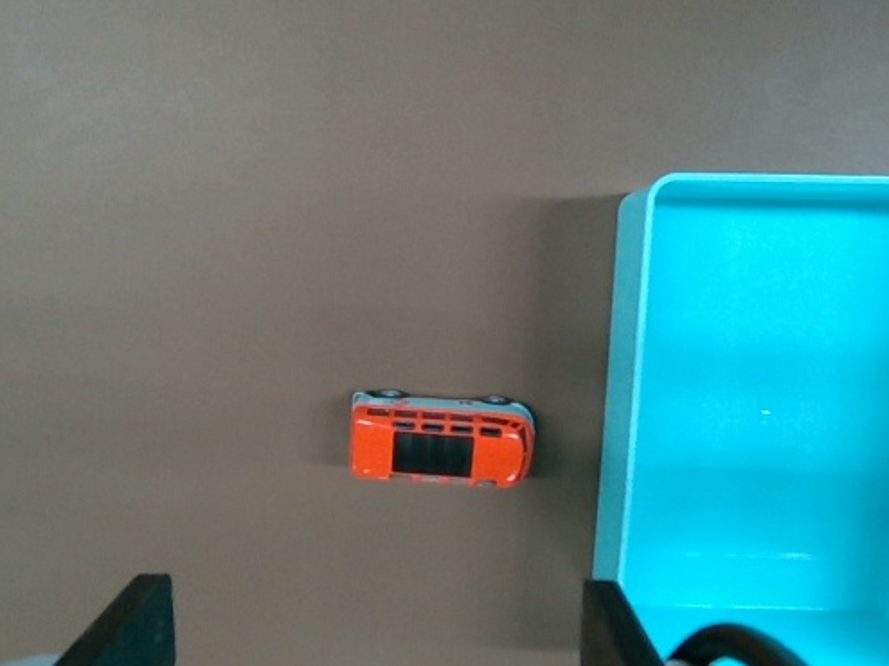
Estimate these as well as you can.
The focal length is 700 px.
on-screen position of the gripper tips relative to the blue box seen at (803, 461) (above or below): Below.
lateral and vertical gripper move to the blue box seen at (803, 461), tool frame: Right by 27.8 cm, then down by 6.4 cm.
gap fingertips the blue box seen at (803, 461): 42.6 cm.
